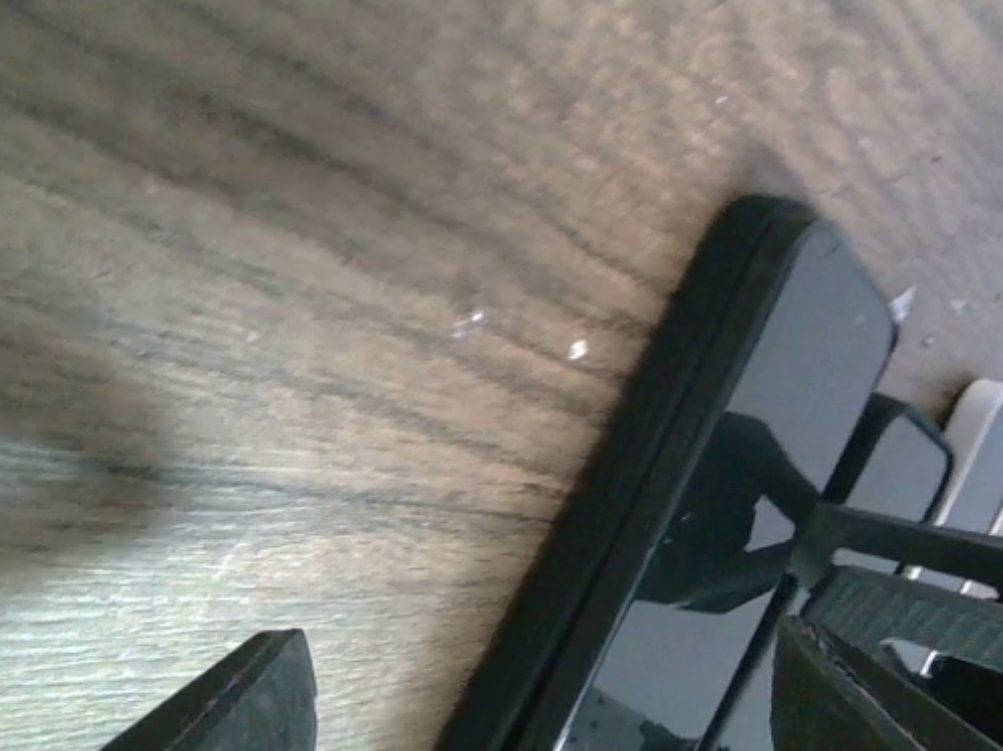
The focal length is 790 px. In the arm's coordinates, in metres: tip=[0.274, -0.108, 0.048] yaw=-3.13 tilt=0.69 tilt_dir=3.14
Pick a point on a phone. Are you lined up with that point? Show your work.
Phone: pixel (572, 739)
Spot straight below the gripper: (368, 515)
Offset right in the picture ≈ 0.028 m
Offset up in the picture ≈ -0.057 m
Picture right, in the arm's axes = (cos(yaw), sin(yaw)) = (cos(-3.13), sin(-3.13)) = (-1.000, -0.012)
Picture up, in the arm's axes = (-sin(yaw), cos(yaw)) = (0.012, -1.000)
Move = offset right × picture right + offset up × picture up = 0.028 × (-1.000, -0.012) + (-0.057) × (0.012, -1.000) = (-0.029, 0.057) m
New position = tip + move = (0.274, -0.108) + (-0.029, 0.057) = (0.245, -0.051) m
Length of the move = √((-0.029)² + 0.057²) = 0.064 m
Lined up (within 0.02 m)? 0.064 ≥ 0.02, so no
